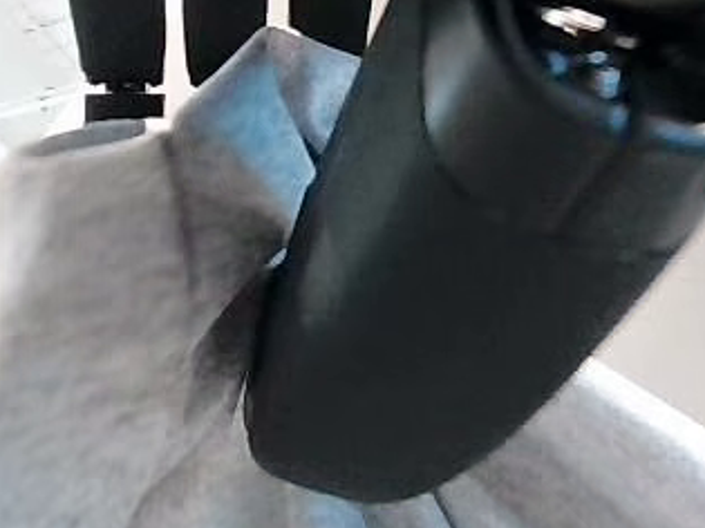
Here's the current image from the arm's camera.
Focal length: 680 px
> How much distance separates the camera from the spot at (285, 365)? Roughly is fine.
Around 3 inches.
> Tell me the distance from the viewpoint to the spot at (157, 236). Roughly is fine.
Around 3 inches.
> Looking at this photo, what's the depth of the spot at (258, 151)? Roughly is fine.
Around 3 inches.
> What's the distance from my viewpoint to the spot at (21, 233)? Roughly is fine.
Around 3 inches.
